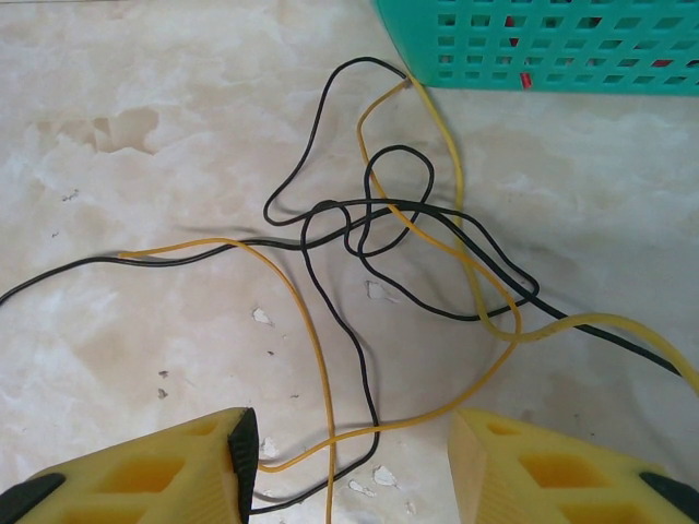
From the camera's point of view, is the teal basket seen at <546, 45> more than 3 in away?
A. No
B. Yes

B

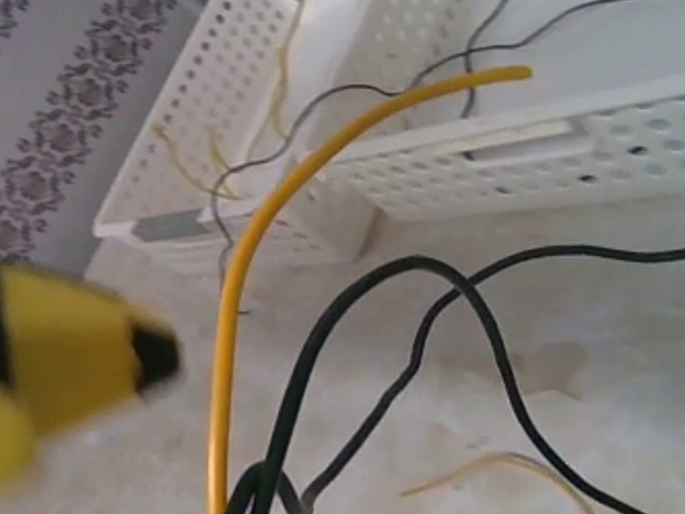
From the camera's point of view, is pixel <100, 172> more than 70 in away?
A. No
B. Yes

A

